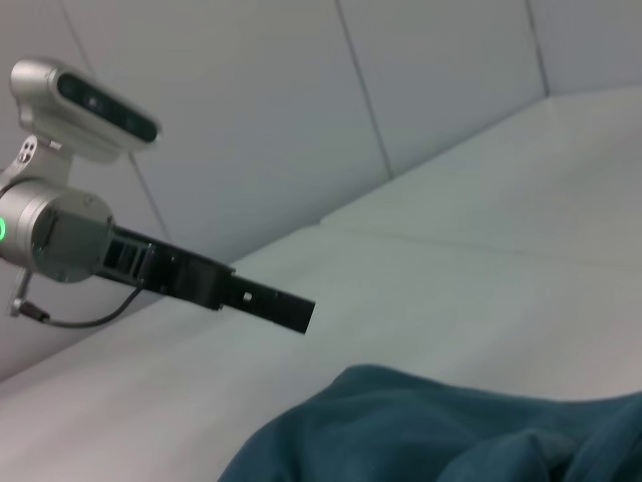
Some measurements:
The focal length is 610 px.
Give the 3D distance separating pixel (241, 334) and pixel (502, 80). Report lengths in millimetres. ~786mm
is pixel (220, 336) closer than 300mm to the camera nope
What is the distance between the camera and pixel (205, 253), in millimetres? ~950mm
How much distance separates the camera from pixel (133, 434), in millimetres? ~531mm
